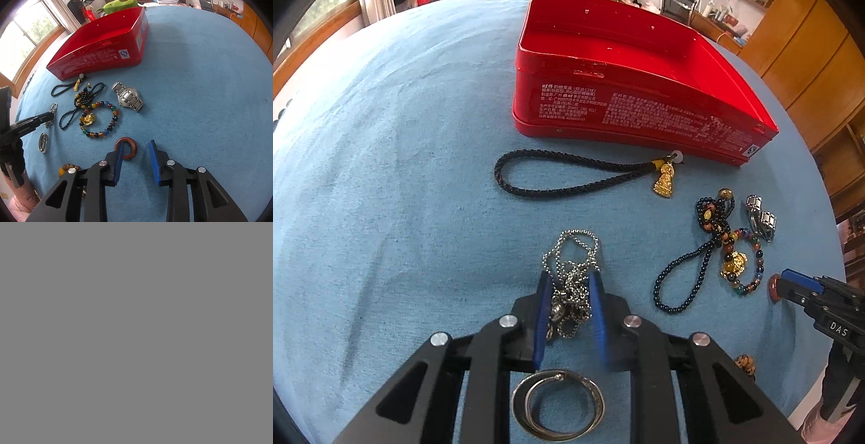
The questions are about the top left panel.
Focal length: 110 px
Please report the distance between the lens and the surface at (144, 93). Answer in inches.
Maybe 5.9 in.
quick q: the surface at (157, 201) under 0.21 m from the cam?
yes
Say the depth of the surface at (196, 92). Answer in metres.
About 0.131 m.
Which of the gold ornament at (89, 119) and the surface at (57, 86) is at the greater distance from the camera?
The surface at (57, 86) is farther.
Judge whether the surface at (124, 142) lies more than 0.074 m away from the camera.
yes
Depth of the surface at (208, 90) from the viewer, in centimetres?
Approximately 12.7 cm.
